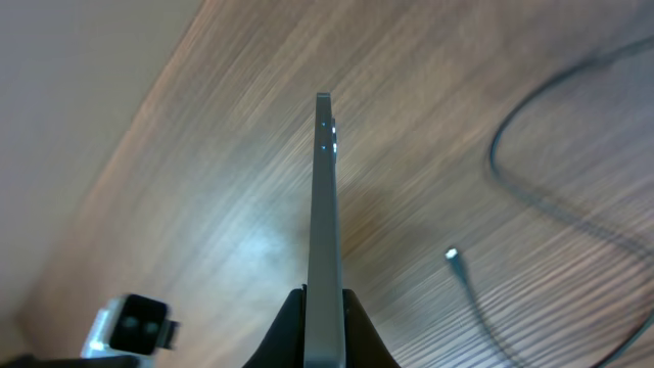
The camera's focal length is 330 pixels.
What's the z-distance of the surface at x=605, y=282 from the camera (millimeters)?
305 millimeters.

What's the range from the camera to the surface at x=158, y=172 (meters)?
0.528 meters.

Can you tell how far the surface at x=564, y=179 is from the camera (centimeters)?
31.1 centimeters.

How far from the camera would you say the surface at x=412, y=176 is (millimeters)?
369 millimeters.

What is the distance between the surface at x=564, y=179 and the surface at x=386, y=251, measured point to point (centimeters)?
19.2 centimeters.

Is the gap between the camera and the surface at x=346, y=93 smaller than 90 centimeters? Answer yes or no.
Yes.

